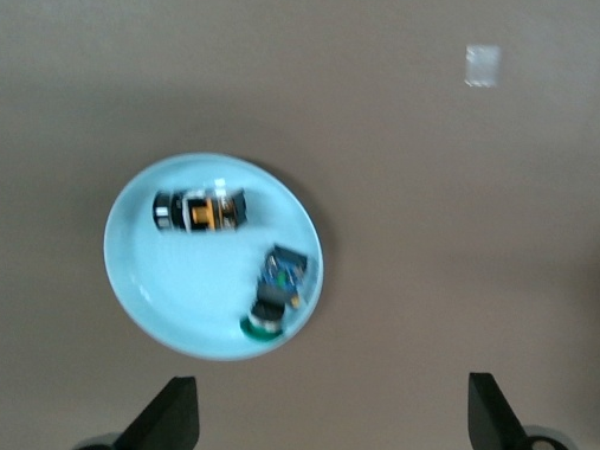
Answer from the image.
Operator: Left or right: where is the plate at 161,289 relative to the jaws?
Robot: Left.
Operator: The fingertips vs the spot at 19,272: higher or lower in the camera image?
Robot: Lower.
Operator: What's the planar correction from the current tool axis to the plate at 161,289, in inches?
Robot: 6.8 in left, 1.2 in down.
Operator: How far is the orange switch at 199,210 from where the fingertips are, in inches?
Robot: 9.4 in.
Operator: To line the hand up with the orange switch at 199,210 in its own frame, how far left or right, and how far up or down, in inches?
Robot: 4.7 in left, 1.8 in up.
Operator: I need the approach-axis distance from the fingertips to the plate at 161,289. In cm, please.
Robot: 24.5 cm.
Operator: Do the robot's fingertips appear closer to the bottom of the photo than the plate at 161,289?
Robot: Yes.
